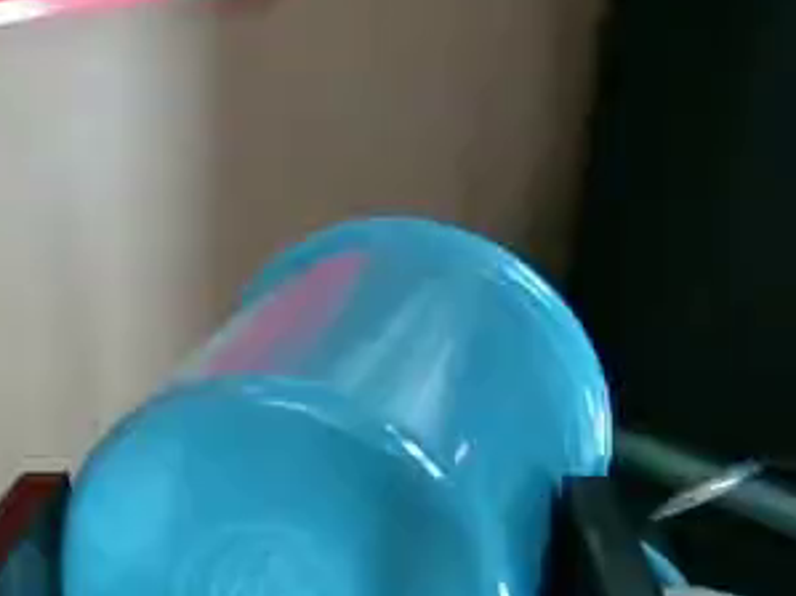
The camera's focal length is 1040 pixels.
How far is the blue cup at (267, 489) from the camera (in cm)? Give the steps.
Actual span ≈ 5.7 cm
Endpoints: (109, 435), (540, 584)
Span in pixels = √((540 - 109)² + (584 - 435)²) = 456 px
Distance from the camera = focal length · actual span / span in pixels = 1040 · 5.7 / 456 = 13.0 cm
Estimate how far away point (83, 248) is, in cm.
65.4
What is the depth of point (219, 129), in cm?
74.0
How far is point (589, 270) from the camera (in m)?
1.458
